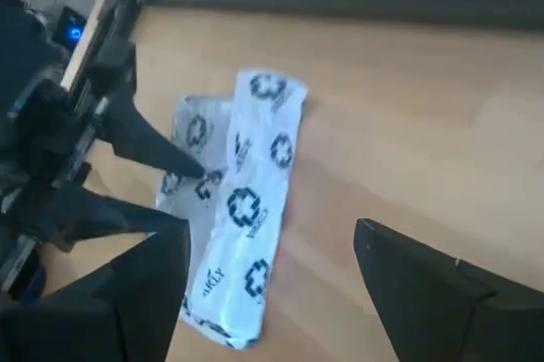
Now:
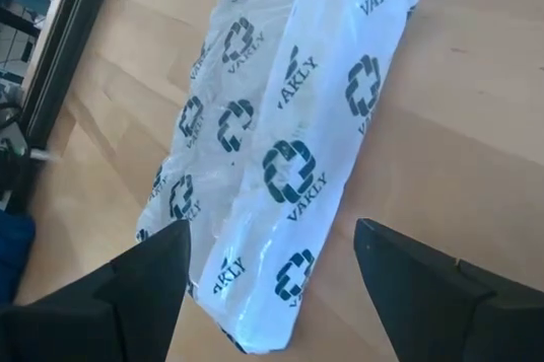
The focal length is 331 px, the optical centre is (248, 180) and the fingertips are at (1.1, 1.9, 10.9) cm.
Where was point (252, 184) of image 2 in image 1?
[222, 217]
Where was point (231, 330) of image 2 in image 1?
[218, 321]
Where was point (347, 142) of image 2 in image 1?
[277, 186]
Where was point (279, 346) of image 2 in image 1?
[254, 335]
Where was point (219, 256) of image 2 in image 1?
[205, 269]
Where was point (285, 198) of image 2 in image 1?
[244, 223]
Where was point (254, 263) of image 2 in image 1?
[229, 269]
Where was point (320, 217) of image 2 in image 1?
[268, 236]
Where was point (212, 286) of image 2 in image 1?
[202, 291]
